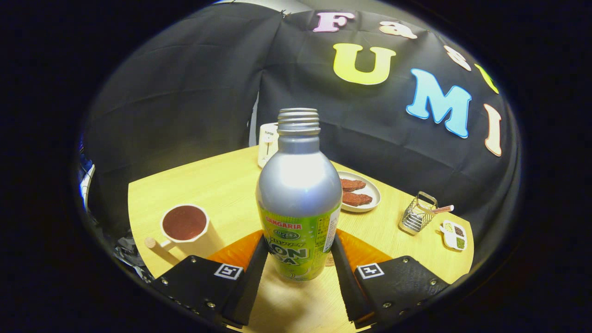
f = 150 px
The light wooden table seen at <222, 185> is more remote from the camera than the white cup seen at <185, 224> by 22.5 centimeters.
